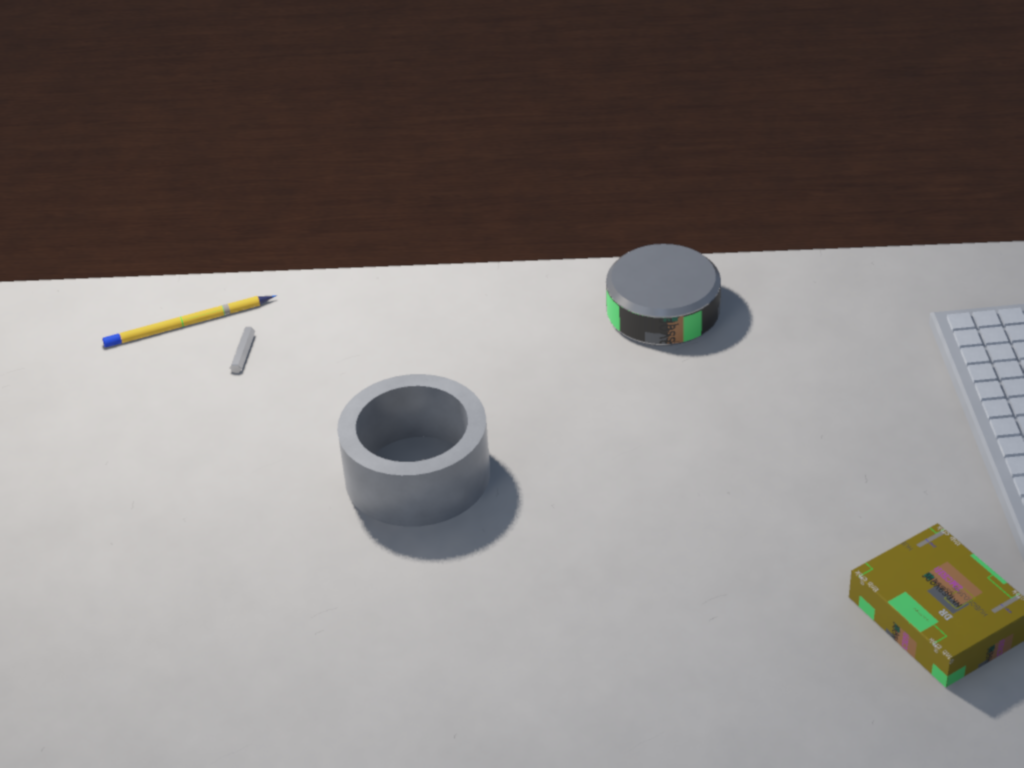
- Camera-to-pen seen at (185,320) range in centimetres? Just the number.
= 146
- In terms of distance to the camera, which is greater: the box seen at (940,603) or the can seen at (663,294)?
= can
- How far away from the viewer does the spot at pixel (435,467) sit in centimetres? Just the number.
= 127
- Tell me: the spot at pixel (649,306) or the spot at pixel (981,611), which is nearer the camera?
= spot at pixel (981,611)
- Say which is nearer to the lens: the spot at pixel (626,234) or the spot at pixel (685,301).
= spot at pixel (685,301)
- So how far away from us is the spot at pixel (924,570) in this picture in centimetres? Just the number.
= 121
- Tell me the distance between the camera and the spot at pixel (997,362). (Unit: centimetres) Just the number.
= 137
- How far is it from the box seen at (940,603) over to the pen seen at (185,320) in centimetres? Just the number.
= 61
